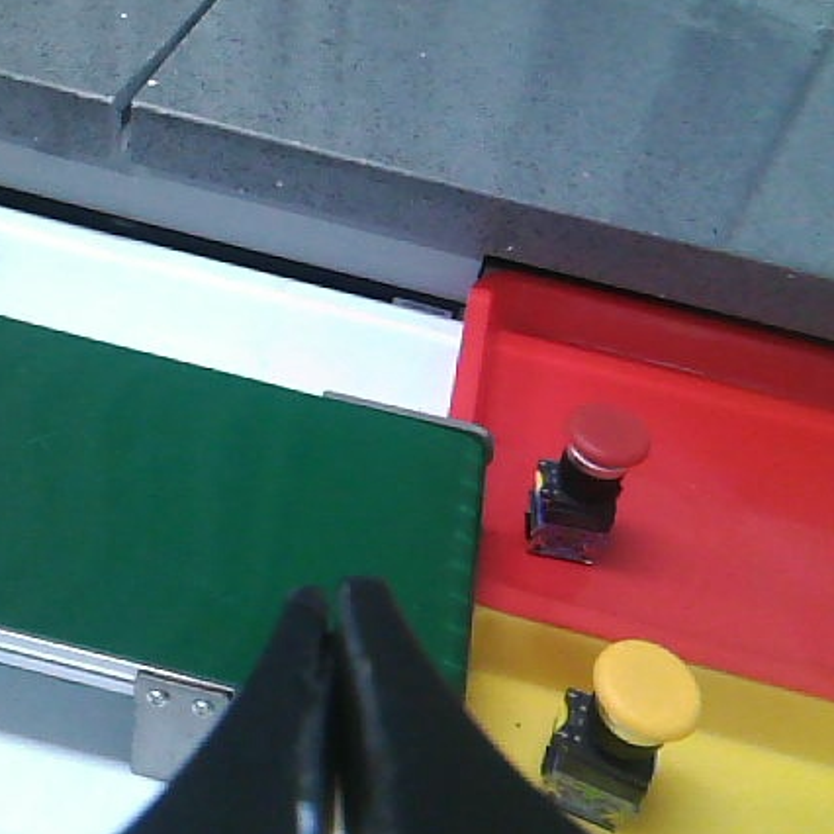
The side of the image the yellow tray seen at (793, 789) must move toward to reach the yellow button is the left.
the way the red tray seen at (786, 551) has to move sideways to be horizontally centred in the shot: left.
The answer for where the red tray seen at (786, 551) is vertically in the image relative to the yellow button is up.
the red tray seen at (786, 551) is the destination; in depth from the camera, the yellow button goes farther
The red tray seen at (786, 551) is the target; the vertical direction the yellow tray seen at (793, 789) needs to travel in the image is up.
